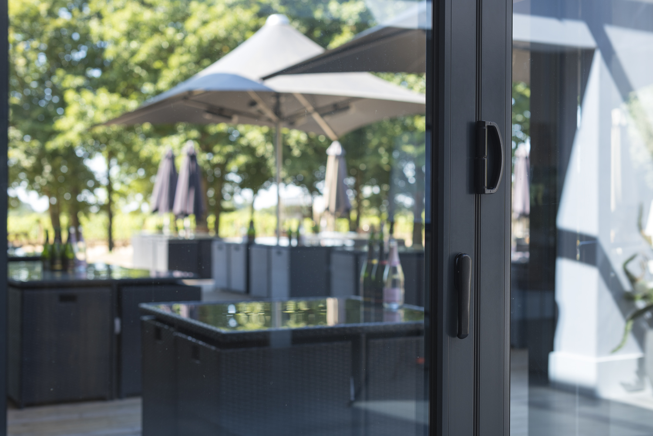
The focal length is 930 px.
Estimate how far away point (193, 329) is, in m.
3.281
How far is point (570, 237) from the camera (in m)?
3.132
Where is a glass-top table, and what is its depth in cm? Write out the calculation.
Pixel: (284, 316)
Opposite edges: (142, 312), (422, 318)
Span in the image = √((422 - 142)² + (318 - 312)²) = 280 px
Real span ≈ 97.7 cm
Distance from the camera = focal length × real span / span in the image = 930 × 97.7 / 280 = 324.5 cm
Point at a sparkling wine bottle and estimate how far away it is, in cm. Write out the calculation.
Pixel: (369, 268)
Opposite edges: (365, 301), (373, 227)
Span in the image = √((373 - 365)² + (301 - 227)²) = 74 px
Real span ≈ 31.0 cm
Distance from the camera = focal length × real span / span in the image = 930 × 31.0 / 74 = 389.6 cm
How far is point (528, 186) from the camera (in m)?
3.029
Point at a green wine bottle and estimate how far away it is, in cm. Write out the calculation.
Pixel: (380, 269)
Opposite edges: (377, 302), (382, 223)
Span in the image = √((382 - 377)² + (302 - 223)²) = 79 px
Real span ≈ 32.2 cm
Distance from the camera = focal length × real span / span in the image = 930 × 32.2 / 79 = 379.1 cm
